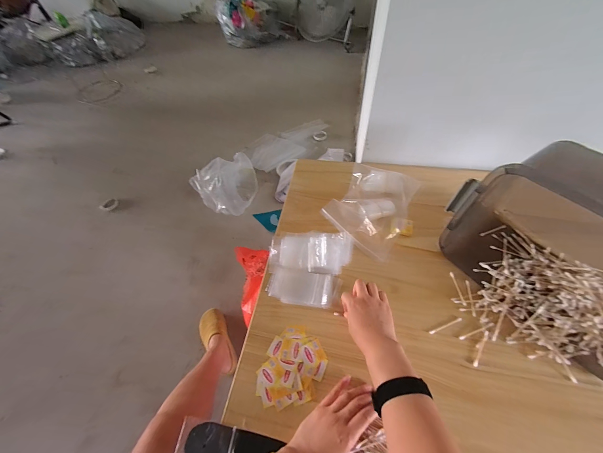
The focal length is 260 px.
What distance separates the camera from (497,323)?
48.5 cm

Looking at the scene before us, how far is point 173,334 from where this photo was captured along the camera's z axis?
3.527ft

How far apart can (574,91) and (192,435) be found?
5.070 ft

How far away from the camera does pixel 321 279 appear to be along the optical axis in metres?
0.552

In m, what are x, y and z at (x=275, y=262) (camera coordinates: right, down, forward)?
(-0.060, 0.082, 0.587)

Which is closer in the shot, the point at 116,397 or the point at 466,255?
the point at 466,255

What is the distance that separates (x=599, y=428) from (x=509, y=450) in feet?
0.495

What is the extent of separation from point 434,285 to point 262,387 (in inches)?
15.87

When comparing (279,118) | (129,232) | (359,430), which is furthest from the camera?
(279,118)

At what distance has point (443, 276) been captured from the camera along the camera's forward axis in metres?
0.551

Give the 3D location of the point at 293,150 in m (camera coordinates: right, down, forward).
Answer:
(-0.047, -0.458, 1.549)

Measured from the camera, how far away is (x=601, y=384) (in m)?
0.439

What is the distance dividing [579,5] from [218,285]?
166.4 cm

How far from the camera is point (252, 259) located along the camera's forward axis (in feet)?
3.100

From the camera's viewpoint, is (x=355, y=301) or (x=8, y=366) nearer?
(x=355, y=301)

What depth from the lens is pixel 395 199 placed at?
2.100ft

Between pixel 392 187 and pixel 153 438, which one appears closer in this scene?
pixel 153 438

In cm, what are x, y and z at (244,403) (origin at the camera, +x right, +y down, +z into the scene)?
(-10.2, 31.6, 45.6)

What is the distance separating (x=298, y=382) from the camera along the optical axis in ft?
1.525

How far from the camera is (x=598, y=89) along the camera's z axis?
0.906 meters

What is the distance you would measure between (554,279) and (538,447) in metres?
0.293

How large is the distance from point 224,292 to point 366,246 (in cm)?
78.3

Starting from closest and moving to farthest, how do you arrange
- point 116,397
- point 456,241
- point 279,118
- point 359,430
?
point 359,430 < point 456,241 < point 116,397 < point 279,118
